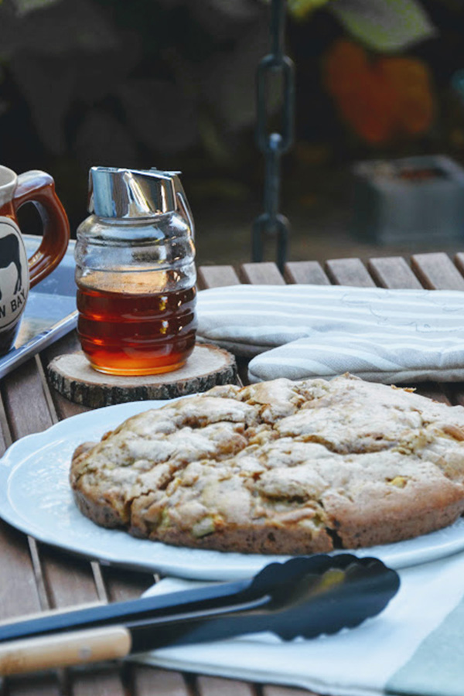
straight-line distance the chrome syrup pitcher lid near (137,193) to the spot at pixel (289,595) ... 34.6 cm
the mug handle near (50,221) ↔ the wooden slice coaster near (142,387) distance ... 19.8 cm
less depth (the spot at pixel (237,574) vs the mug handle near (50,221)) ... the spot at pixel (237,574)
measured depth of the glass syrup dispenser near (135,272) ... 114.8 cm
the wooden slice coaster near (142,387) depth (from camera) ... 113.1 cm
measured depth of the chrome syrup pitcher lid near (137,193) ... 111.0 cm
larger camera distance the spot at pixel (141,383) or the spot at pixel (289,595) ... the spot at pixel (141,383)
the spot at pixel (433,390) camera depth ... 116.9 cm
